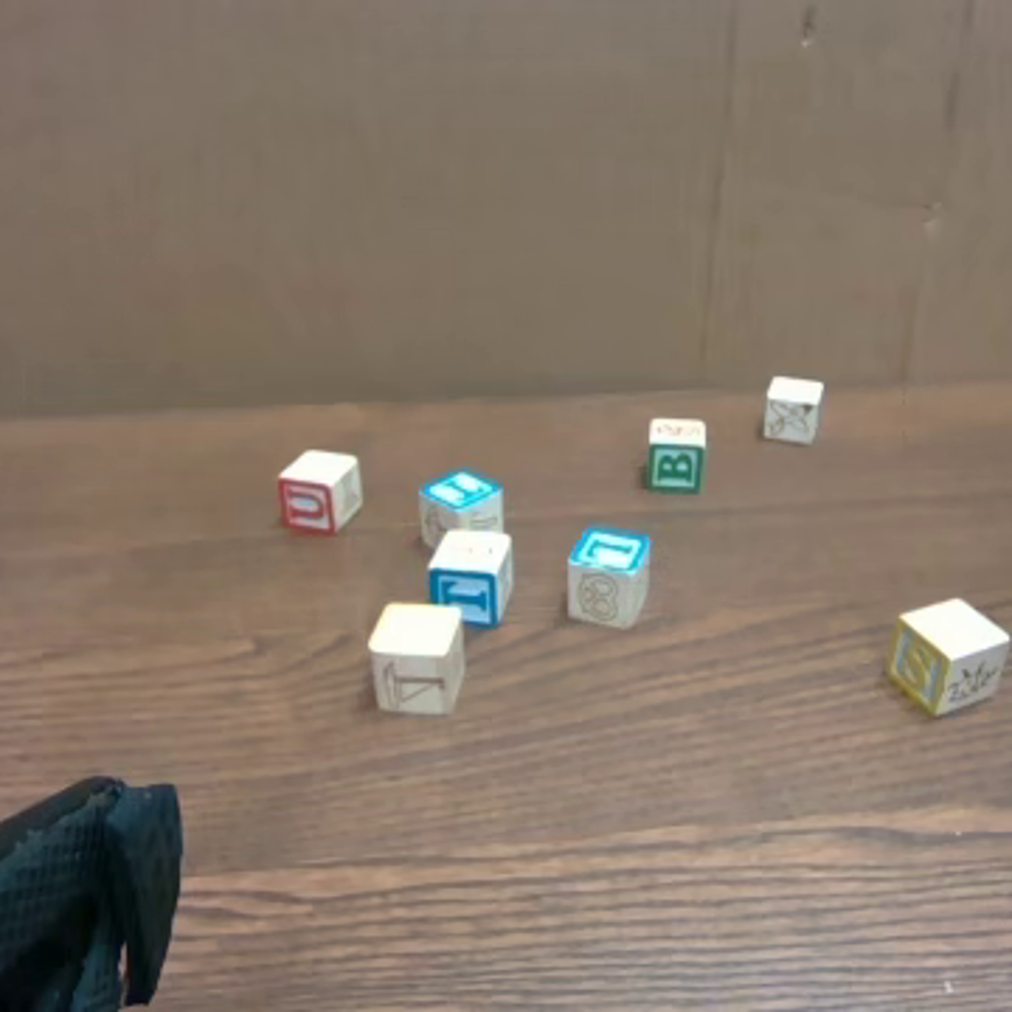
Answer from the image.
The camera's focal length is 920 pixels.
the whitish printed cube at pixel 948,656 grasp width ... 0.04 m
